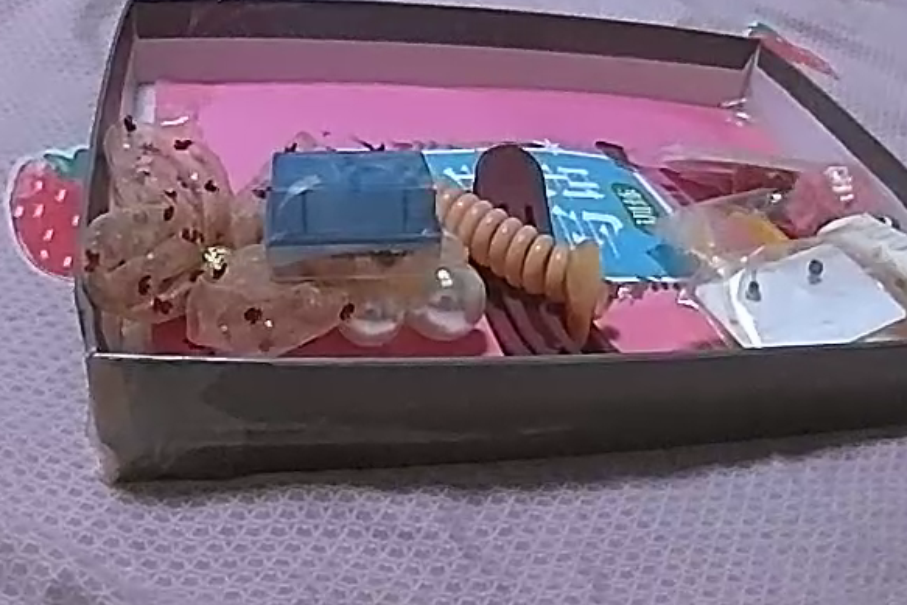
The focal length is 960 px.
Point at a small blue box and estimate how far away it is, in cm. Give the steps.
Pixel: (335, 204)
Opposite edges: (266, 208), (435, 197)
Size in the image = sqrt((435 - 266)^2 + (208 - 197)^2) = 169 px
Actual size ≈ 4.3 cm
Depth = focal length * actual size / size in the image = 960 * 4.3 / 169 = 24.4 cm
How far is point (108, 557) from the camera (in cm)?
20.8
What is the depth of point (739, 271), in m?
0.29
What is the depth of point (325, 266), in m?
0.24
